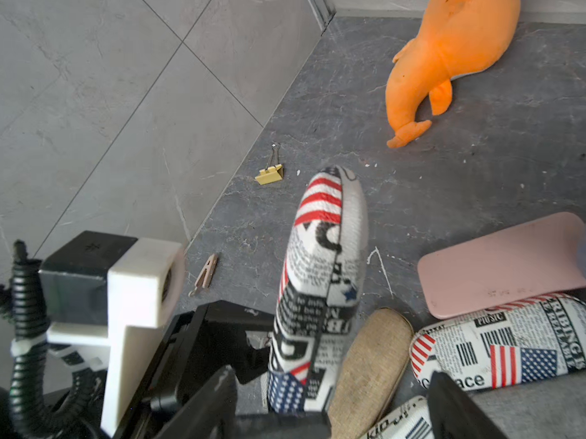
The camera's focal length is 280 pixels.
[request] How big is the sideways gap from the hand to the orange plush toy at (462, 40), and which way? (Unit: cm)
[reply] 15.8 centimetres to the right, approximately.
[request] In the gripper frame, how far must I translate up or down so I'm aligned with the orange plush toy at (462, 40)? (Unit: cm)
[reply] Nudge it 12.4 centimetres up.
[request] What is the forward (approach-axis) distance from the jaw tips to the orange plush toy at (462, 40)? (Unit: cm)
[reply] The orange plush toy at (462, 40): 35.2 centimetres.
